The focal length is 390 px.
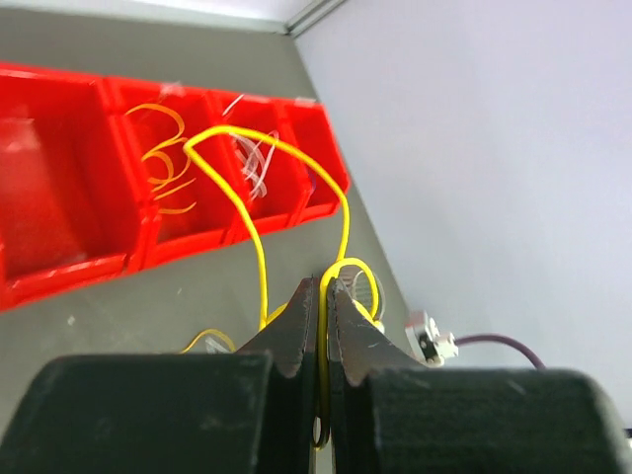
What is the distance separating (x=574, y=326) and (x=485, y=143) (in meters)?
0.40

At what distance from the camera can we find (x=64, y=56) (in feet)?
1.33

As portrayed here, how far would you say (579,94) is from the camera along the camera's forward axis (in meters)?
0.61

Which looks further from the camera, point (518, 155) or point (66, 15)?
point (518, 155)

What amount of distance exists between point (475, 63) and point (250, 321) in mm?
574

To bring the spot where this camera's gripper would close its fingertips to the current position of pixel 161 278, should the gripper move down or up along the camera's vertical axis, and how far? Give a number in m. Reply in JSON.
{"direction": "down", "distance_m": 0.027}

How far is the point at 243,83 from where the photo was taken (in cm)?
61.8

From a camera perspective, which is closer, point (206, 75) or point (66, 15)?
point (66, 15)

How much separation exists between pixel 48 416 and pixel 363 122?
2.696 ft

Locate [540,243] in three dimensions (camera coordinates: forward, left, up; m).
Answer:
(0.717, -0.411, -0.011)

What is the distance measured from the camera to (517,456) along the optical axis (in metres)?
0.03

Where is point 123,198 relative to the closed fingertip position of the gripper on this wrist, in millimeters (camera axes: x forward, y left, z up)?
(203, 182, 55)

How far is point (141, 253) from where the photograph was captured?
0.36 meters

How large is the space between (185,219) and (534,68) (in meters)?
0.60

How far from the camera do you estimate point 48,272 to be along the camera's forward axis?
1.006 feet

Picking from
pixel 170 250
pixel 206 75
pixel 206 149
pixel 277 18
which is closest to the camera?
pixel 170 250

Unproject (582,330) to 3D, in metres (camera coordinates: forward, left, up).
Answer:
(0.736, -0.504, -0.179)

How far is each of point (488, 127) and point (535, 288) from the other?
328 millimetres

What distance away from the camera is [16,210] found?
336 mm

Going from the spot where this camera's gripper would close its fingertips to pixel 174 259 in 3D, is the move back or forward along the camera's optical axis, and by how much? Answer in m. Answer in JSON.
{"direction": "forward", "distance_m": 0.262}

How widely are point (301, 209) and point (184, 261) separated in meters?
0.18

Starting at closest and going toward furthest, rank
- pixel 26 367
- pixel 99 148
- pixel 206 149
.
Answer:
pixel 26 367, pixel 99 148, pixel 206 149

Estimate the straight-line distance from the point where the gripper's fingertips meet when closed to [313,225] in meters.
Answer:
0.52

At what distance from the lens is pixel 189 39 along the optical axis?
553 mm

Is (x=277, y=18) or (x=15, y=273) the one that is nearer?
(x=15, y=273)

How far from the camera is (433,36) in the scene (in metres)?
0.69

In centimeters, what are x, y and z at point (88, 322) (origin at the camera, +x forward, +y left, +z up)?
(36.1, 22.0, -8.0)
